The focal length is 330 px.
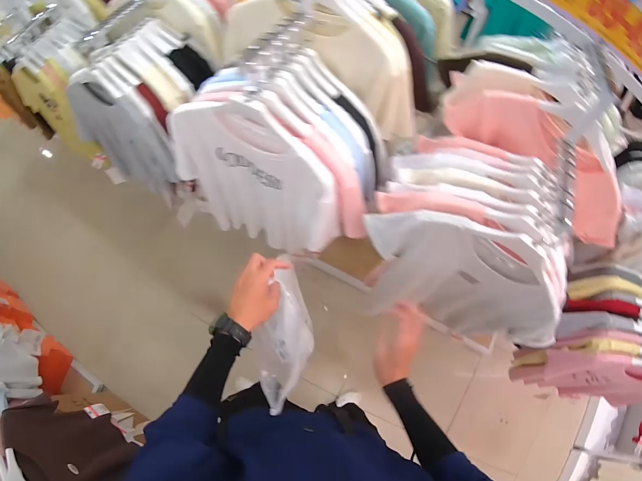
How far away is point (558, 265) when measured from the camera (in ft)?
1.836

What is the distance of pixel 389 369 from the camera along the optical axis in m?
0.513

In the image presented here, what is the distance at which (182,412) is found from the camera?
409mm

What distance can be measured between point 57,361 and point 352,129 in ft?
5.184

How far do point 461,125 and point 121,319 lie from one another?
2.005 meters

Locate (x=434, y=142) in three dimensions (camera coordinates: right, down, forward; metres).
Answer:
(0.249, -0.219, 0.679)

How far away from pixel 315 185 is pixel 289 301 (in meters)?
0.234

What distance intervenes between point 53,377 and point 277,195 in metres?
1.319

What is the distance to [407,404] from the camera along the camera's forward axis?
1.634ft

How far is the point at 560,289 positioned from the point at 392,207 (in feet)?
1.348

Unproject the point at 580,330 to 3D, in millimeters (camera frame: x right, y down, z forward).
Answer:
(629, 189, 592)

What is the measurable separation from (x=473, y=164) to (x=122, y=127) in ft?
2.932

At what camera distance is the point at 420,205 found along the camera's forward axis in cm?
61.5

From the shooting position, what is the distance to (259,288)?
510 mm

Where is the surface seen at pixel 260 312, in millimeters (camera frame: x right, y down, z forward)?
(-93, 110, 496)

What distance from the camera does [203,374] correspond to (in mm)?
442

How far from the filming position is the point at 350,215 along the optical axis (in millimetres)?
744

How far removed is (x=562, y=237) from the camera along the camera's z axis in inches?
23.44
